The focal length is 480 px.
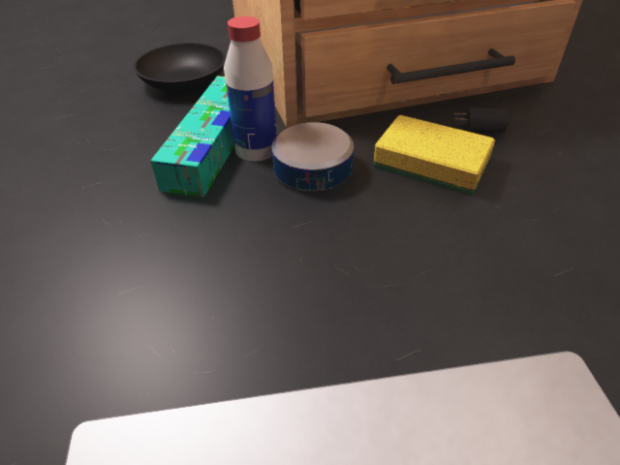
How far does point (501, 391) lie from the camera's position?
1.050 ft

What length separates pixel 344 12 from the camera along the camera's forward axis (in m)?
0.501

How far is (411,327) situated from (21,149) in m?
0.481

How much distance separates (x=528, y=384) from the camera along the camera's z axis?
12.75 inches

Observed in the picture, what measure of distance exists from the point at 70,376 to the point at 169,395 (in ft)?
0.248

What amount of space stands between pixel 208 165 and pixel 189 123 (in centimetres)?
6.4

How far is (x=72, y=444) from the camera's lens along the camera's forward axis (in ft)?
0.978

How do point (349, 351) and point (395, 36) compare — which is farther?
point (395, 36)

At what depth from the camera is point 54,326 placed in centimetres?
37.7

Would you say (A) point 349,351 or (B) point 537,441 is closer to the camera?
(B) point 537,441

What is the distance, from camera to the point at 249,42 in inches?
18.00

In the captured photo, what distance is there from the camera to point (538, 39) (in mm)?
597

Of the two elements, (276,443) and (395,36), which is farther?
(395,36)

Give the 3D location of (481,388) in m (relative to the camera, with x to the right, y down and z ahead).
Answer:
(0.114, 0.104, 0.322)

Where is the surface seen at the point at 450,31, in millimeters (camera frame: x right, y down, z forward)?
(161, -230, 554)

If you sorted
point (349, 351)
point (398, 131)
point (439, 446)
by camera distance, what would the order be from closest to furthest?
point (439, 446)
point (349, 351)
point (398, 131)

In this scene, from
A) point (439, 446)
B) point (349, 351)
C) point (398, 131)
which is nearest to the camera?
point (439, 446)

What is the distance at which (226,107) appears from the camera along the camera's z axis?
54.5 centimetres

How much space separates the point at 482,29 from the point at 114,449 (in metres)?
0.559

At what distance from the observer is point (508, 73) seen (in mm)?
618

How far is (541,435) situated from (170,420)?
23.2 cm

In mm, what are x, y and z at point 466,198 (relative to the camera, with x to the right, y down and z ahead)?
(157, -34, 485)

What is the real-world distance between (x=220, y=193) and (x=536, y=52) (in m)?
0.436
